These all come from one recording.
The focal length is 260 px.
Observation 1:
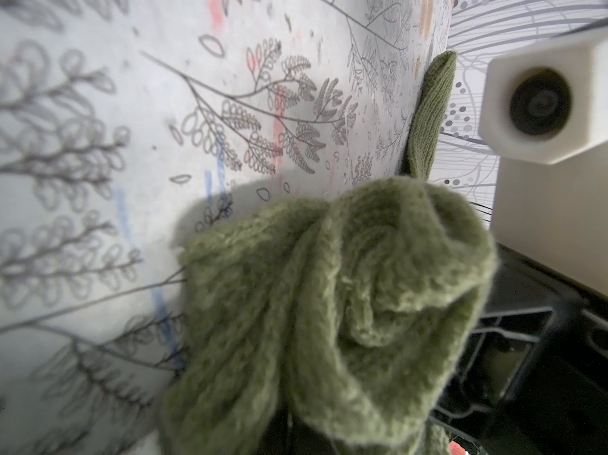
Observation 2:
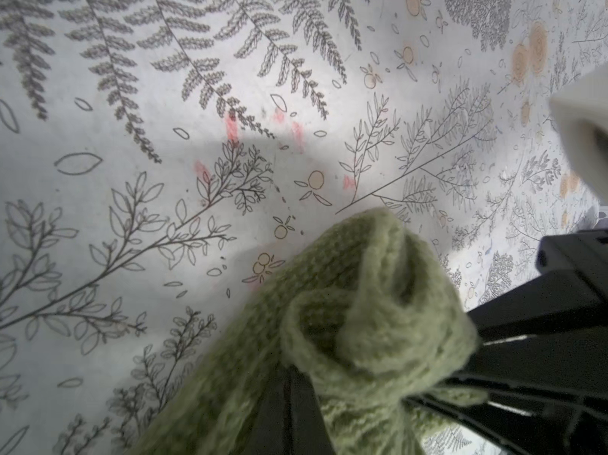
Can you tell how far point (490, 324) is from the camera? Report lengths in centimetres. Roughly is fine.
10
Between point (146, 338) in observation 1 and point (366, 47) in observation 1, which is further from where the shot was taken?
point (366, 47) in observation 1
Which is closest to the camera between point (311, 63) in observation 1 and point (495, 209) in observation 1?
point (311, 63) in observation 1
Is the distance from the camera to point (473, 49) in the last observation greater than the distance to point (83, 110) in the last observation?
yep
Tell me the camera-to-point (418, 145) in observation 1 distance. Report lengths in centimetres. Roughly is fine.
29
